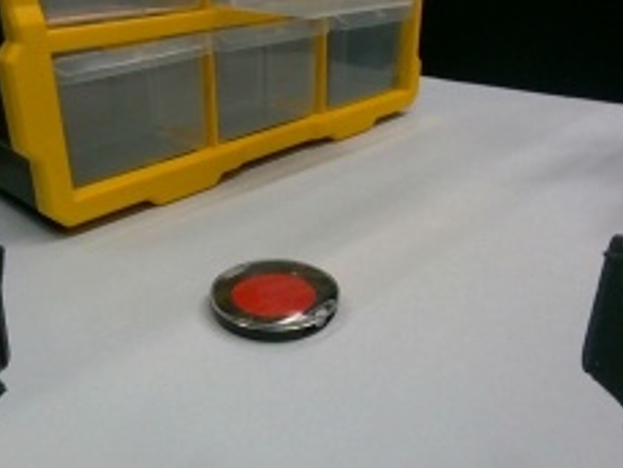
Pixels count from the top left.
In camera coordinates, point [142, 227] has a depth of 365 mm.
Point [112, 107] sits 354 mm from the camera.
The segment joining point [248, 246] and point [382, 50] has a length of 290 mm.
